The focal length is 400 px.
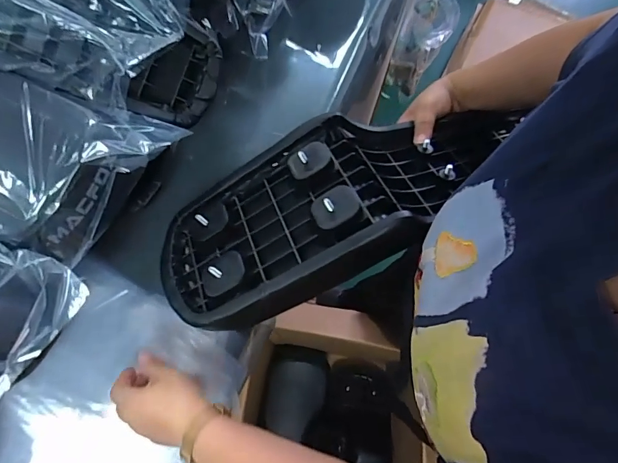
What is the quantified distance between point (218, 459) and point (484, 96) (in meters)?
0.527

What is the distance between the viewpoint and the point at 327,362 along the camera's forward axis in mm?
1233

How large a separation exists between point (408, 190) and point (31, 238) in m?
0.401

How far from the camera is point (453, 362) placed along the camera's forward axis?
0.274m

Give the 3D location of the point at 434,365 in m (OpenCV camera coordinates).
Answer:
(0.090, 0.096, 0.289)

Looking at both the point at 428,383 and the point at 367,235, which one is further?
the point at 367,235

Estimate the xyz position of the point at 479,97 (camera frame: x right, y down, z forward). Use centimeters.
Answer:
(22.8, -17.8, 54.0)

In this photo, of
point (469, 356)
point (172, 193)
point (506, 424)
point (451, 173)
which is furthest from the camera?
point (172, 193)

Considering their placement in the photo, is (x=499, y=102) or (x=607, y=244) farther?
(x=499, y=102)

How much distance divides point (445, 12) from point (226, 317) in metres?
0.953

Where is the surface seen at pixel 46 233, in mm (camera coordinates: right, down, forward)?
(-265, 2, 409)

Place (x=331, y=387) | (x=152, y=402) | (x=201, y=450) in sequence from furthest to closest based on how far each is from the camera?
1. (x=331, y=387)
2. (x=152, y=402)
3. (x=201, y=450)

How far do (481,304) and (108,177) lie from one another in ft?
1.230

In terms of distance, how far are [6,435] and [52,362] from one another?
0.320 ft

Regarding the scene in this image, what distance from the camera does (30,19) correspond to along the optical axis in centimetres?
40.8

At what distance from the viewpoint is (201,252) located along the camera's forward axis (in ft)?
1.619

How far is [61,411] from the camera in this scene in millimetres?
512

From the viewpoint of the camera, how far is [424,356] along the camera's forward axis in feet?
0.992

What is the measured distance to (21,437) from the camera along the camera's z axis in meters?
0.501

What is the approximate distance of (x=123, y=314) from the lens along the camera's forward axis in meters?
0.541

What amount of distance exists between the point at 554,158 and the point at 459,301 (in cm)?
11.6

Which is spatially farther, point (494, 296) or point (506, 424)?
point (494, 296)

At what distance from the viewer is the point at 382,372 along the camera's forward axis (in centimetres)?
124.3
